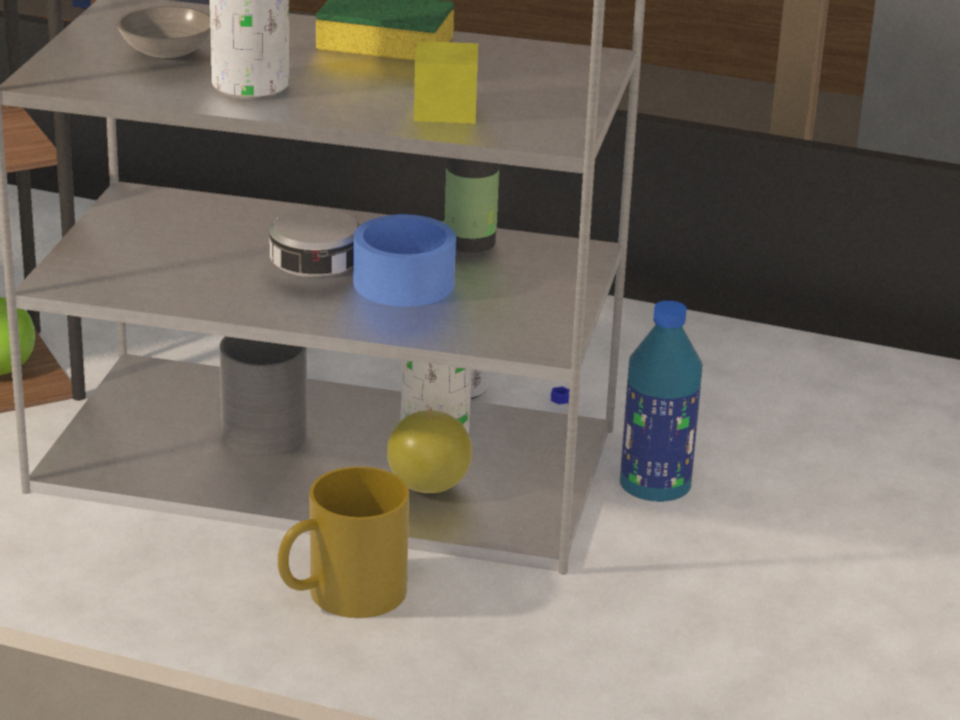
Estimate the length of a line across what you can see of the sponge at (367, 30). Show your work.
Physical size: about 12.3 cm
Edge pixels: (316, 30), (452, 30)
Apparent size = 452 - 316 = 136 px
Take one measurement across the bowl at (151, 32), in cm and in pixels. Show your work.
Physical size: about 7.9 cm
Edge pixels: (120, 32), (210, 32)
Apparent size = 210 - 120 = 90 px
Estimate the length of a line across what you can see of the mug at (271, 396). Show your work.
Physical size: about 8.1 cm
Edge pixels: (221, 396), (306, 396)
Apparent size = 306 - 221 = 85 px
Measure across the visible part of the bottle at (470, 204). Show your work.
Physical size: about 4.8 cm
Edge pixels: (445, 204), (496, 206)
Apparent size = sqrt((496 - 445)^2 + (206 - 204)^2) = 51 px
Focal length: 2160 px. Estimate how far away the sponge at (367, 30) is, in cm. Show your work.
Distance from the camera = focal length * physical size / apparent size = 2160 * 12.3 / 136 = 195.4 cm
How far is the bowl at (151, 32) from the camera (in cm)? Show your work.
Distance from the camera = focal length * physical size / apparent size = 2160 * 7.9 / 90 = 189.6 cm
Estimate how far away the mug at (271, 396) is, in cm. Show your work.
Distance from the camera = focal length * physical size / apparent size = 2160 * 8.1 / 85 = 205.8 cm
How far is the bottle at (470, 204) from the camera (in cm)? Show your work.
Distance from the camera = focal length * physical size / apparent size = 2160 * 4.8 / 51 = 203.3 cm
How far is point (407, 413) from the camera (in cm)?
208.9
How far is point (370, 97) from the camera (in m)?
1.850
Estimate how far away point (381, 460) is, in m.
2.076
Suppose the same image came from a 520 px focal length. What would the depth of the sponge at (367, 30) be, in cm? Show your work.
Distance from the camera = focal length * physical size / apparent size = 520 * 12.3 / 136 = 47.0 cm
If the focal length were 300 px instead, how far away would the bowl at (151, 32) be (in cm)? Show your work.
Distance from the camera = focal length * physical size / apparent size = 300 * 7.9 / 90 = 26.3 cm
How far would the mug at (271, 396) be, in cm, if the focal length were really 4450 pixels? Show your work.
Distance from the camera = focal length * physical size / apparent size = 4450 * 8.1 / 85 = 424.1 cm
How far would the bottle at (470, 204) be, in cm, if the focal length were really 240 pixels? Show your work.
Distance from the camera = focal length * physical size / apparent size = 240 * 4.8 / 51 = 22.6 cm
